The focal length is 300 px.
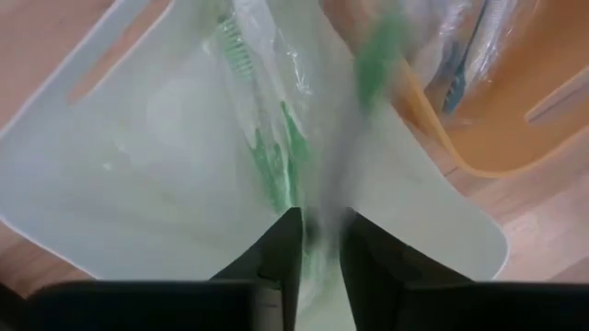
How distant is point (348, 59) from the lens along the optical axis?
6.85 inches

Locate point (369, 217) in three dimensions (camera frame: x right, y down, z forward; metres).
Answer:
(0.054, 0.036, 0.221)

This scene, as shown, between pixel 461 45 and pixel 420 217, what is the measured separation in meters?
0.124

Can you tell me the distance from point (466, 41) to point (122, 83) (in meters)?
0.210

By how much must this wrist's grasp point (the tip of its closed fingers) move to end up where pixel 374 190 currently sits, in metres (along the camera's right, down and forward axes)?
(0.046, -0.003, 0.105)

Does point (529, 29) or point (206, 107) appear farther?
point (529, 29)

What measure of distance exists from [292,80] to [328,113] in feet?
0.093

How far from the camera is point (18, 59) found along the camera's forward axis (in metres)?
0.153

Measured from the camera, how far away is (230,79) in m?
0.169

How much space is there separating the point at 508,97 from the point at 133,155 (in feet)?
0.832

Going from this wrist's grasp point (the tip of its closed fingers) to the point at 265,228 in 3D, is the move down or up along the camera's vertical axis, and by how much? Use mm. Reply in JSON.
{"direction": "down", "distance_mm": 22}

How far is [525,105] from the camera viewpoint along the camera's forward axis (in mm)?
214

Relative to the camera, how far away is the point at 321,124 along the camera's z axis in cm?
17.4

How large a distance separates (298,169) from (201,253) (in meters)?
0.098

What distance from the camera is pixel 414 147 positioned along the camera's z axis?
0.211 metres

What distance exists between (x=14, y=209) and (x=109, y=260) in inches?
2.41

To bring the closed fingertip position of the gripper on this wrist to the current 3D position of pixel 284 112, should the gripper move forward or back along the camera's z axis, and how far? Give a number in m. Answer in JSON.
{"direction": "forward", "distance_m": 0.060}

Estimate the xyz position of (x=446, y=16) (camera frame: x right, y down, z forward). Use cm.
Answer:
(9.2, -9.4, 18.2)

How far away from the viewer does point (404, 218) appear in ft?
0.746

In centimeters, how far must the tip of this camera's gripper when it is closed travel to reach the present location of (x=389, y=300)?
4.9

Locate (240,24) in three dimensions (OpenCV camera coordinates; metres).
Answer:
(-0.029, -0.075, 0.156)

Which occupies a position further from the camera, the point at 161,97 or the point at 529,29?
the point at 529,29

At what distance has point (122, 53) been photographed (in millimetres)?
159

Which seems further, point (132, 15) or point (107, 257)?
point (107, 257)

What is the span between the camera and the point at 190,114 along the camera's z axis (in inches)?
6.78
